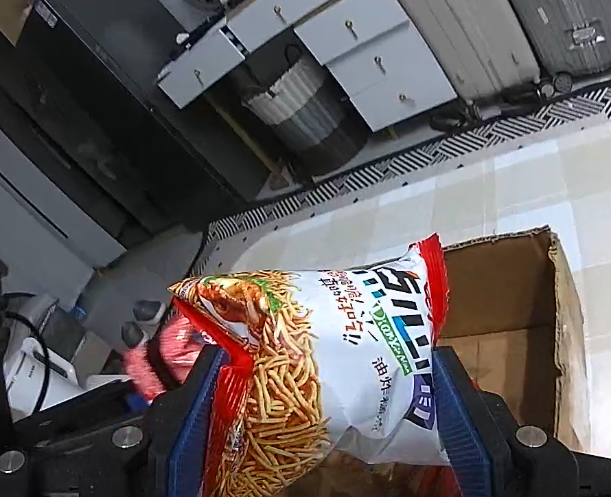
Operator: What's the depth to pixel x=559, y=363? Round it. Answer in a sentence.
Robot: Pixel x=559, y=363 lies at roughly 16 centimetres from the camera.
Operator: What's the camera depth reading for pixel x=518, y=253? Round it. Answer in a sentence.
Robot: From the viewpoint of this photo, pixel x=518, y=253 is 23 centimetres away.
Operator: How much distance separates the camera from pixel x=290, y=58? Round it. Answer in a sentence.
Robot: Pixel x=290, y=58 sits 176 centimetres from the camera.
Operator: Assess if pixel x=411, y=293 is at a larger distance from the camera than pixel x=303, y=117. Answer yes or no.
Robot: No.
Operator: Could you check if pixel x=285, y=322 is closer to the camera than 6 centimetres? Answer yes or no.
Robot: No.
